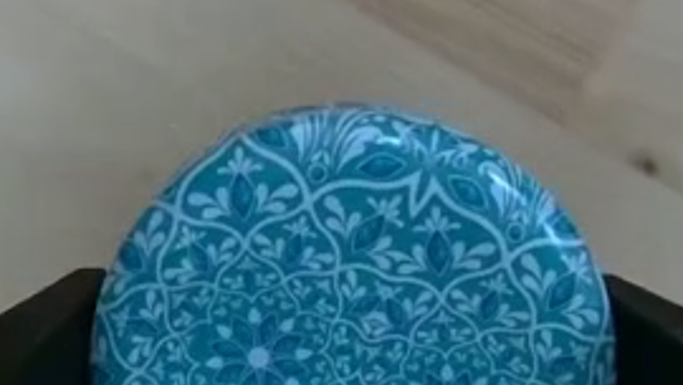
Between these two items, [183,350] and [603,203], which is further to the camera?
[603,203]

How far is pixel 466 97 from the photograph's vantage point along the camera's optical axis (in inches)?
5.30

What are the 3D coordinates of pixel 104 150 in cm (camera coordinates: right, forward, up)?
(-3.9, 13.0, 0.7)

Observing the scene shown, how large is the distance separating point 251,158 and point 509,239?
2.9 centimetres

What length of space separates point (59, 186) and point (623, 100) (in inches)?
3.65

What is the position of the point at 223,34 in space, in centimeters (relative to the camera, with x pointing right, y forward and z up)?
(-1.9, 13.0, 2.5)

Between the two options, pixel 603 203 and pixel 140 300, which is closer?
pixel 140 300

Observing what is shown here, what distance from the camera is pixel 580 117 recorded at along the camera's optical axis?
13.7cm

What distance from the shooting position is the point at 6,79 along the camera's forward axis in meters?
0.127

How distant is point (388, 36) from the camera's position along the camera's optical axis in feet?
0.434

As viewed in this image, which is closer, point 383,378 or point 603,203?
point 383,378

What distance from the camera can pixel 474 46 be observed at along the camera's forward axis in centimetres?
13.4

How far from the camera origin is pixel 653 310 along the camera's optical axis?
0.096 meters

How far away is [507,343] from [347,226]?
0.022 metres

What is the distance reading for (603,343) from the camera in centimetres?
9.5

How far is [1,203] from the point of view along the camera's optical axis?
5.10 inches

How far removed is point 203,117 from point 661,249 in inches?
3.08

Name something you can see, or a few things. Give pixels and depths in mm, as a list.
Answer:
- blue patterned tin (352, 355): 91 mm
